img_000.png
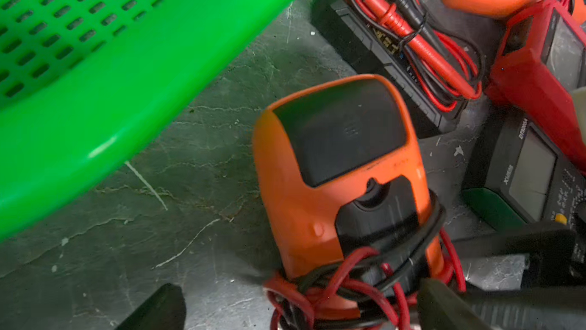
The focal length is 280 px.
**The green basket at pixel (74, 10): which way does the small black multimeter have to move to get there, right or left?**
Left

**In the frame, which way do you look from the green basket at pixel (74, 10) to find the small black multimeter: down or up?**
Down

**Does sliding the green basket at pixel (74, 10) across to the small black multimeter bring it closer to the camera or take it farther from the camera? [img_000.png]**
Farther

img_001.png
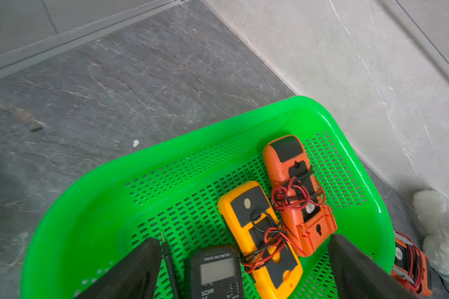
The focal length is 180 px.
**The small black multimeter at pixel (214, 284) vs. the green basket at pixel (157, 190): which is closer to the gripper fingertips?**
The small black multimeter

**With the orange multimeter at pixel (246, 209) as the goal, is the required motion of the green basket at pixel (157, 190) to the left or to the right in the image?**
Right

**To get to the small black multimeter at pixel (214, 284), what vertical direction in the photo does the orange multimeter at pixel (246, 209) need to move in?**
Down

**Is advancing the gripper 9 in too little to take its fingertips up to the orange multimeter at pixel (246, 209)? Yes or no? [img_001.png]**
No

